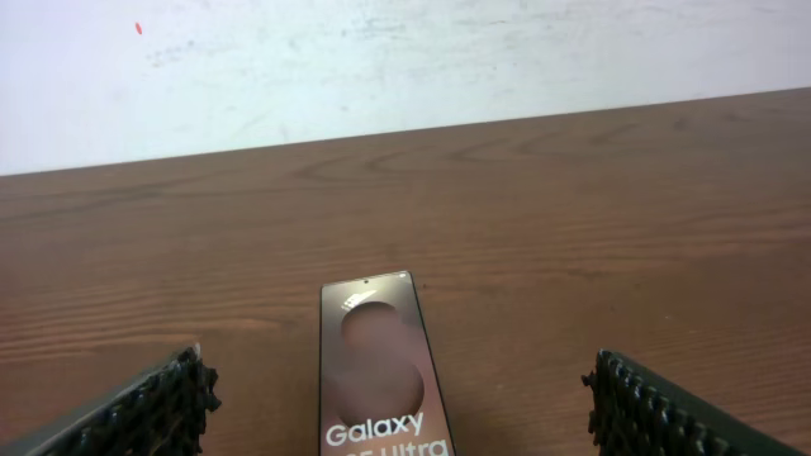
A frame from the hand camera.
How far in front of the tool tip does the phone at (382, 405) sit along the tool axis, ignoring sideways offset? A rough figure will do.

11 centimetres from the fingertips.

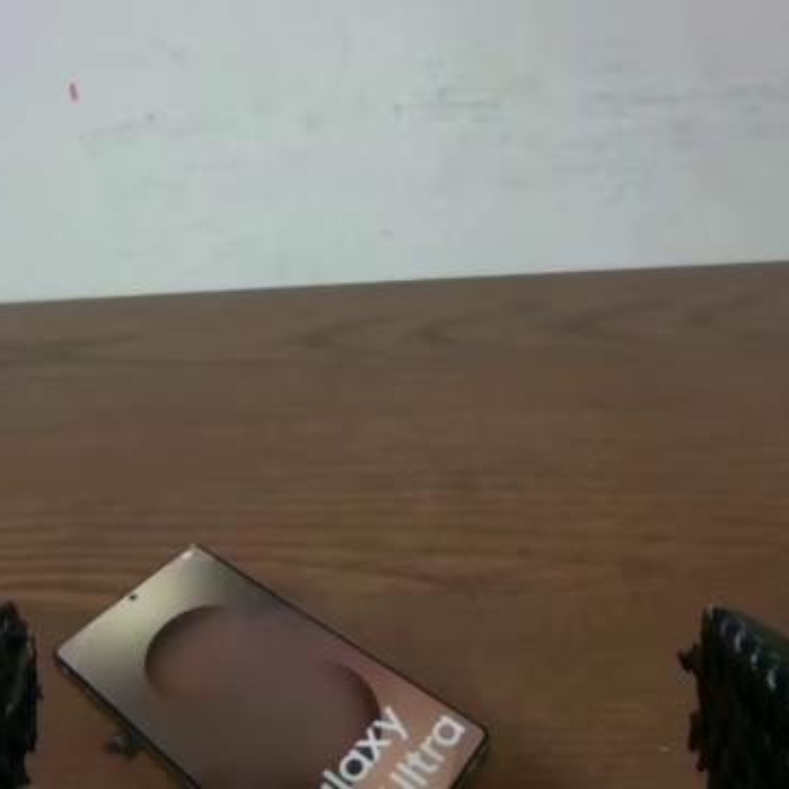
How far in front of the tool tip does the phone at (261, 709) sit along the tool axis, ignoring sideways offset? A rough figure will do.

12 centimetres from the fingertips.

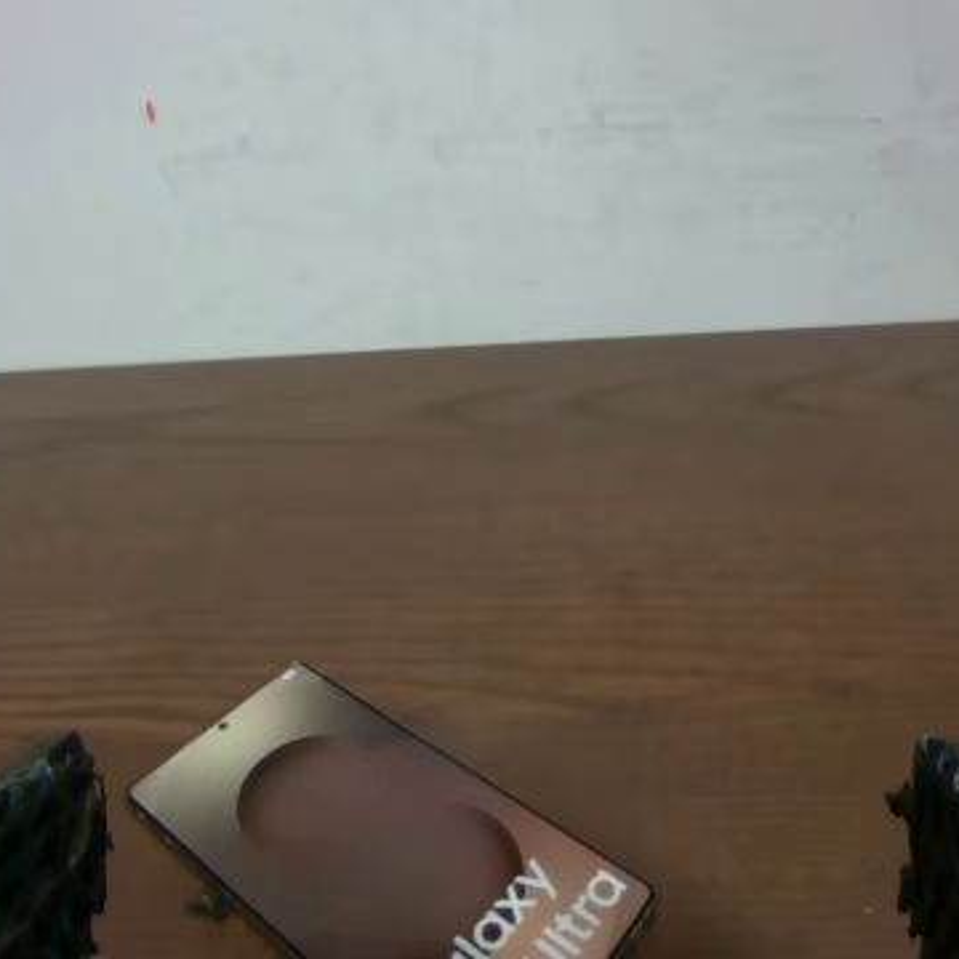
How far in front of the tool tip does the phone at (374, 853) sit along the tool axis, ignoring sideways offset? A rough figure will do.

12 centimetres from the fingertips.

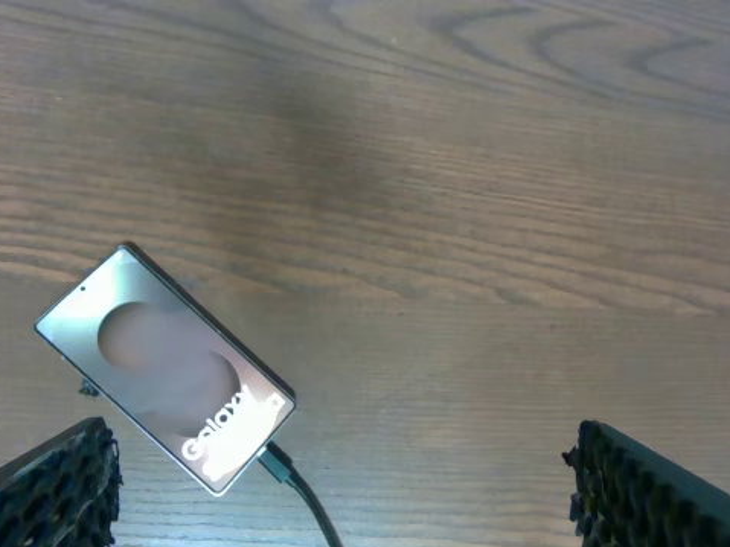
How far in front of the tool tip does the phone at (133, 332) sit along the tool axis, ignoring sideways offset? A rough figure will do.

21 centimetres from the fingertips.

